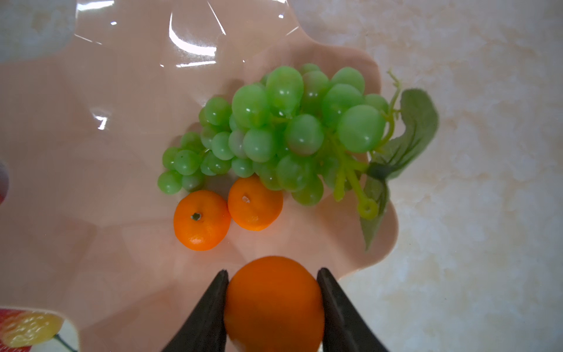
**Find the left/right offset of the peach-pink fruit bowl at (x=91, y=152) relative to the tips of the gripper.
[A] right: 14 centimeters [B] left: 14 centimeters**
[B] left: 14 centimeters

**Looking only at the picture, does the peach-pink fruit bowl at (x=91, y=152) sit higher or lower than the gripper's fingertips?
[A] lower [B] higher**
[B] higher

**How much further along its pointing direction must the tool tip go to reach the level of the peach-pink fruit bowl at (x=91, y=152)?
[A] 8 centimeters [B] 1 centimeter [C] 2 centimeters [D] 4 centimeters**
[A] 8 centimeters

